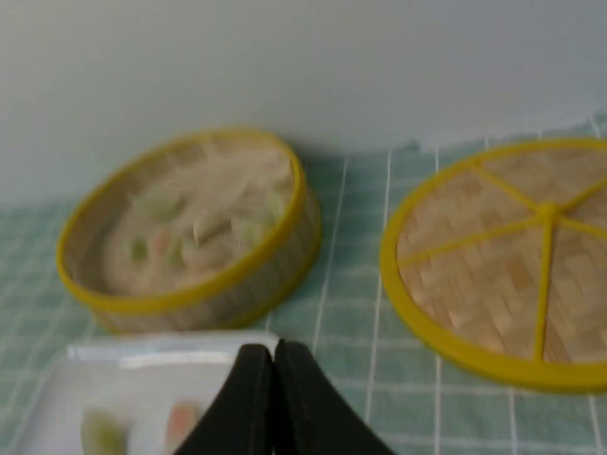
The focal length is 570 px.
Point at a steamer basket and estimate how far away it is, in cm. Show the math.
Position in the image: (225, 302)
Endpoints: (77, 298), (306, 183)
Span in the image = sqrt((306 - 77)**2 + (298 - 183)**2) = 256 px
Real span ~ 22.9 cm
Distance from the camera = focal length * real span / span in the image = 570 * 22.9 / 256 = 51.0 cm
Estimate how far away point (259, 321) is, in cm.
50.5
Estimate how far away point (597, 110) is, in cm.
54.3
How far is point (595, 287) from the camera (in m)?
0.385
